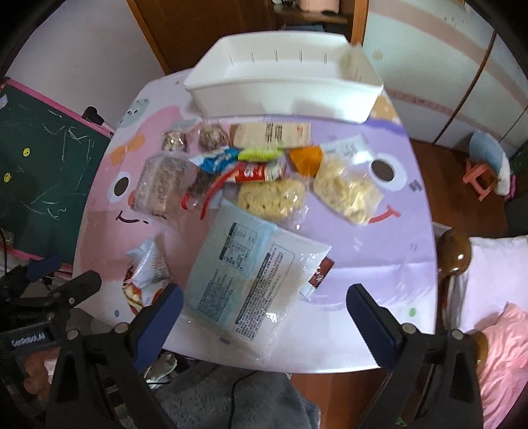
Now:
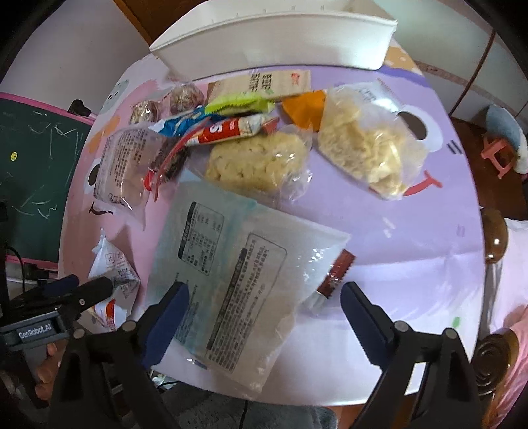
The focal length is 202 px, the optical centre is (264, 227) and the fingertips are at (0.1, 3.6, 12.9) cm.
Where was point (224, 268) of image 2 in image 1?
[254, 265]
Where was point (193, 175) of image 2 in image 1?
[230, 203]
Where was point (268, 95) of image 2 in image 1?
[280, 145]
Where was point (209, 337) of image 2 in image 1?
[237, 315]
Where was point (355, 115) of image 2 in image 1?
[339, 173]
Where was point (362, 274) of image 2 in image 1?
[339, 274]
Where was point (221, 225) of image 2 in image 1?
[254, 238]
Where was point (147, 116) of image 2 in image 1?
[180, 146]
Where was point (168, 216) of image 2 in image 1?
[211, 230]
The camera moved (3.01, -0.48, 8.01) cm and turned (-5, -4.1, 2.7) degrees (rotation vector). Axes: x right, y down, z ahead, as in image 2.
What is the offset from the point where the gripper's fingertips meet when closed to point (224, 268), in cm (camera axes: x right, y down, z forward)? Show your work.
In image 1: (254, 265)
Lens distortion: small
Without the rotation = (254, 265) rotated by (5, 4.1, -2.7) degrees = (270, 247)
Shift in x = 270 - 224 = 46 px
Pixels from centre = 270 - 264 = 6 px
Depth = (focal length × move right - pixels from centre × move ahead) / shift = (202 × 3.01 - 6 × 8.01) / 46 = (608.02 - 48.06) / 46 = 559.96 / 46 = 12.2 cm
Right of the camera = (x - centre x) × depth / focal length = (224 - 264) × 12.2 / 202 = -2.4 cm
Down from the camera = (y - centre y) × depth / focal length = (268 - 227) × 12.2 / 202 = 2.5 cm
Offset = (right, down, depth) - fingertips = (-2.4, 2.5, 12.2) - (0.1, 3.6, 12.9) = (-2.5, -1.1, -0.7) cm
Would closing now pinch that exact spot? maybe
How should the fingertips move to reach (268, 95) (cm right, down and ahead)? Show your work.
In image 1: (280, 145)
Lens distortion: too large to triangulate
Estimated depth ≈ 17.5 cm
Right of the camera ≈ 0.4 cm
Down from the camera ≈ -13.5 cm
Offset = (right, down, depth) - fingertips = (0.4, -13.5, 17.5) - (0.1, 3.6, 12.9) = (0.3, -17.1, 4.6) cm
Would closing now pinch that exact spot? no
